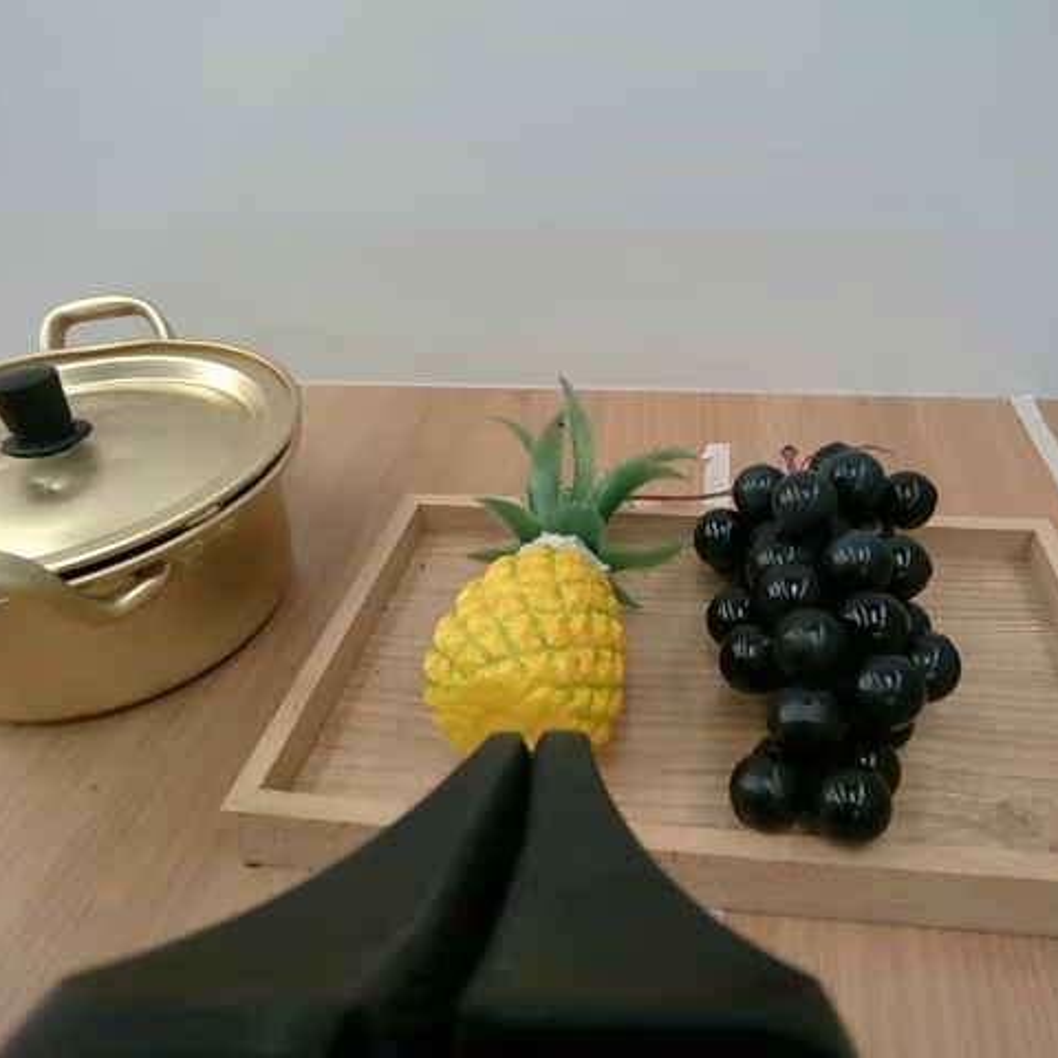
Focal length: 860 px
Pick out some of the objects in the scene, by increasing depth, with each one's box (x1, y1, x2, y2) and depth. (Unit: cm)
1. yellow toy pineapple: [423, 381, 692, 754], 22.4 cm
2. black grape bunch: [694, 441, 961, 842], 23.4 cm

